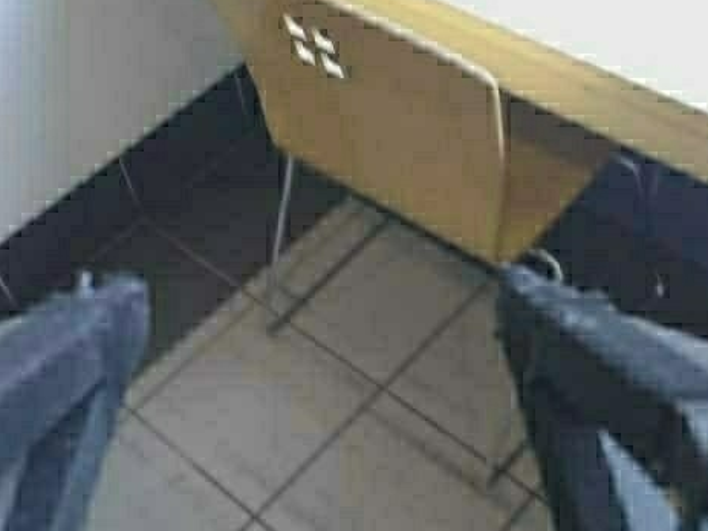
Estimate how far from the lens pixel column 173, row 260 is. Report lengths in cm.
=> 165.6
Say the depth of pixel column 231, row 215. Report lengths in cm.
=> 170.8
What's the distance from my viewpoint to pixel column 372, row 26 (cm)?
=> 85.5
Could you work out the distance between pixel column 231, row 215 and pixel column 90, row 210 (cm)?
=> 23.5
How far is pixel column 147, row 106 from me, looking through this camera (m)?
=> 1.603
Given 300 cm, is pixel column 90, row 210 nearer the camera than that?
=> Yes
